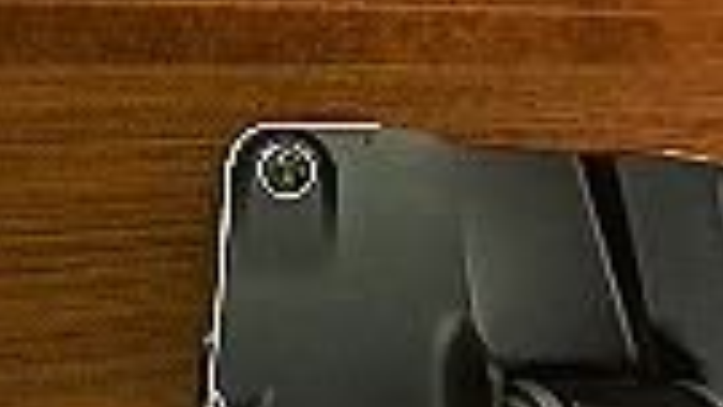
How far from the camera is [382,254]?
17.82 inches

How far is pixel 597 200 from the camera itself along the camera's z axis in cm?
55.7

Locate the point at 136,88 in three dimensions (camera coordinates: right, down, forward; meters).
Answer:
(-0.335, -0.172, 0.713)

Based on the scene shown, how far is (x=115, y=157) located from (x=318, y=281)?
428 millimetres

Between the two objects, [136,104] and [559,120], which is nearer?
[136,104]

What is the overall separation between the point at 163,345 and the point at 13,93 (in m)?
0.418

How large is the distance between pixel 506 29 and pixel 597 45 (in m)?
0.186

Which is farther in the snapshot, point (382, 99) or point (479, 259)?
point (382, 99)

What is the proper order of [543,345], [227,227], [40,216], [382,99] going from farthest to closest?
[382,99] > [40,216] > [543,345] > [227,227]

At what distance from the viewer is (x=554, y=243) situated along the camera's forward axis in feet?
1.721

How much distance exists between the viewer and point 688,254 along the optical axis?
53.6cm

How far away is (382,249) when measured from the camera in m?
0.454

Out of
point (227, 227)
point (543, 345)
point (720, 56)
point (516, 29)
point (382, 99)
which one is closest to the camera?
point (227, 227)

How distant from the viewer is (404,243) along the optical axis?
460 mm

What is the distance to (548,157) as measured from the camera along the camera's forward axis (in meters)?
0.570

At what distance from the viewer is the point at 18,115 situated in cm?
67.2

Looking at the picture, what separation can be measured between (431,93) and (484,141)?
0.398 feet

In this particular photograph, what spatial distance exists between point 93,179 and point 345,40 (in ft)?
1.455

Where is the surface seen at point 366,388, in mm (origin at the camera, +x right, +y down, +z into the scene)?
(4, 156, 408)

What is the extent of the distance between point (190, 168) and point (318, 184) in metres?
0.326

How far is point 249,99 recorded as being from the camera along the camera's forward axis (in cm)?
74.6

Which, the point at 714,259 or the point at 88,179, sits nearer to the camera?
the point at 714,259

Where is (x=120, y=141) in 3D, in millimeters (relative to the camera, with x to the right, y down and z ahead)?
(-350, -89, 693)
